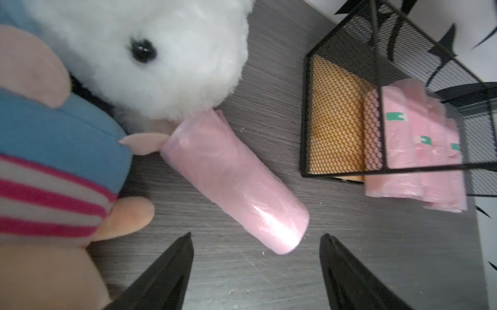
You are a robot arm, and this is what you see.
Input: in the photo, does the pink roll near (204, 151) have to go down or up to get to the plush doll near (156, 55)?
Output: Up.
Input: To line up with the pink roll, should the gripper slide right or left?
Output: Left.
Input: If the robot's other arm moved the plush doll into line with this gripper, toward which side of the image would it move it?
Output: Right.
